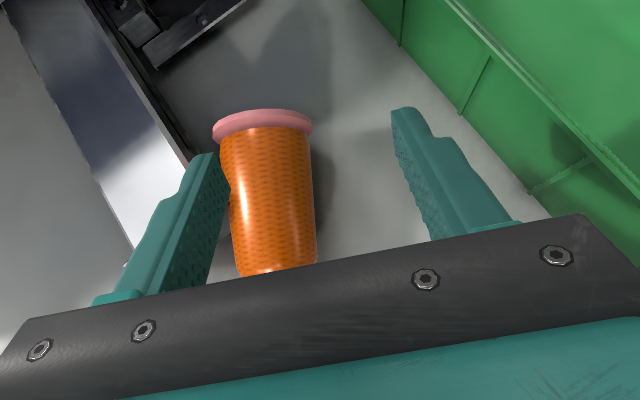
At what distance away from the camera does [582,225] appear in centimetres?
6.1

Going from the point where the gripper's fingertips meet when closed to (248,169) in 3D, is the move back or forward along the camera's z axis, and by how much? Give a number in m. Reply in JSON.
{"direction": "forward", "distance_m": 0.056}

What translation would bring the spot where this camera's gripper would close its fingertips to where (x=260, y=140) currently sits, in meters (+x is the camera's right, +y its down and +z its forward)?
(-0.028, -0.014, 0.056)

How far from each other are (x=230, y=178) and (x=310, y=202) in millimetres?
50

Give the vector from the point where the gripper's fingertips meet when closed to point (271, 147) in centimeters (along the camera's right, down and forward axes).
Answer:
(-2.2, -1.0, 5.7)

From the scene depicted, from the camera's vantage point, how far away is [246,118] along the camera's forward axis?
0.678 feet

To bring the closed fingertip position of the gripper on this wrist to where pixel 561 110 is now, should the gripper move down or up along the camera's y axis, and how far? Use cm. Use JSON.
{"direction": "up", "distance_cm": 2.1}

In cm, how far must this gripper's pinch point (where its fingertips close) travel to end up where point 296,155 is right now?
6.5

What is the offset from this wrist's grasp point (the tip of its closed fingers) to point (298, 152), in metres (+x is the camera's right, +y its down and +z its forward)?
(-0.007, -0.008, 0.066)

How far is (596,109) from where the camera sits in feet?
0.774

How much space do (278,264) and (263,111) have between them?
0.288ft

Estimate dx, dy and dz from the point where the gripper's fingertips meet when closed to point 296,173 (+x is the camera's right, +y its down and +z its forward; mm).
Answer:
(-8, 5, 62)

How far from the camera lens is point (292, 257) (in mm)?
204

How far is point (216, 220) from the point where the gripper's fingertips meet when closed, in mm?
46

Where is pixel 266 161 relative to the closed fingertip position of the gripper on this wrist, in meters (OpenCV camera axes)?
(-0.025, -0.002, 0.055)

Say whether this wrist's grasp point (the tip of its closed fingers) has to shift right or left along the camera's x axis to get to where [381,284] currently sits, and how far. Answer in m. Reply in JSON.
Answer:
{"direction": "right", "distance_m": 0.016}

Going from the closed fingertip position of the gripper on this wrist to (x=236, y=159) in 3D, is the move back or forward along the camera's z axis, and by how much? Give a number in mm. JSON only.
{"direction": "forward", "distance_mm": 59}

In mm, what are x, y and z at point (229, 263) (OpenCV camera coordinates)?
(-65, 45, 257)

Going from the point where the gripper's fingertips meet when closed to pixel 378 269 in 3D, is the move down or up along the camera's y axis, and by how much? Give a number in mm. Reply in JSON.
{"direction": "down", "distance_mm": 32}

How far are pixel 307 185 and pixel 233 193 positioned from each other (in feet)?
0.146
